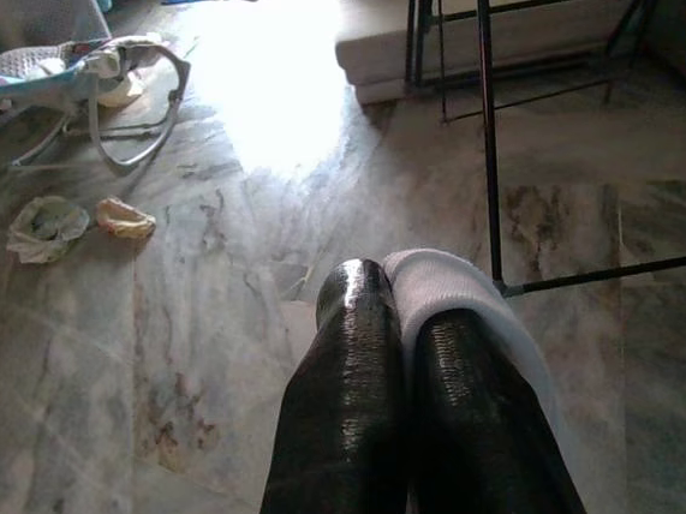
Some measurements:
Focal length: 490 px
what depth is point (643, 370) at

74.8cm.

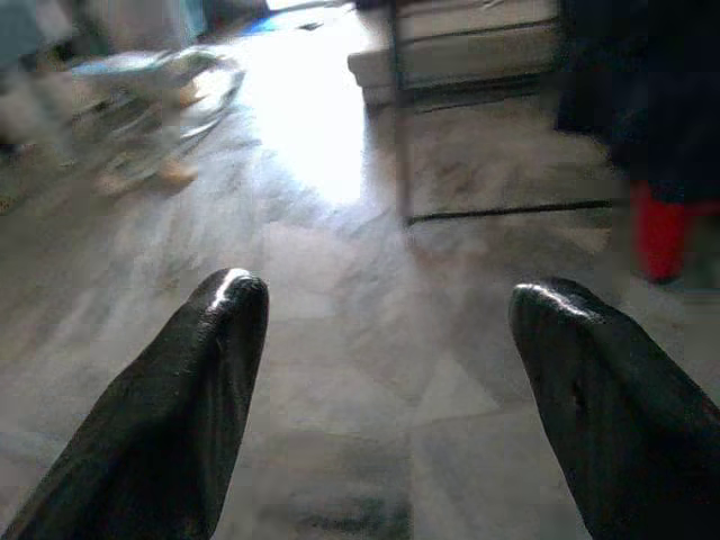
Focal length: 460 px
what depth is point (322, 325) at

97.9cm.

